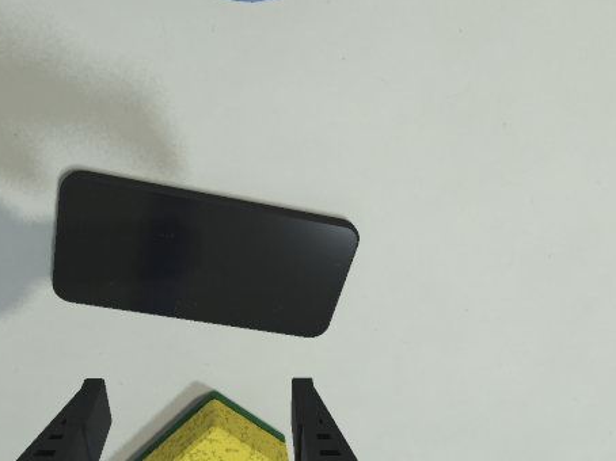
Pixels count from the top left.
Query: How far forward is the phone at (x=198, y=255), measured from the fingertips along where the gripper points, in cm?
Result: 10.4 centimetres
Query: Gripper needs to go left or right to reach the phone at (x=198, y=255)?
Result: left
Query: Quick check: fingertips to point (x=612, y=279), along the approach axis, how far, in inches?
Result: 5.1 inches
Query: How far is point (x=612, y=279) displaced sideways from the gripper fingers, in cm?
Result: right by 22.9 centimetres
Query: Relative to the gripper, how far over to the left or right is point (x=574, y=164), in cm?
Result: right by 18.5 centimetres
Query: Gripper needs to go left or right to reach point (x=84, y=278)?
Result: left
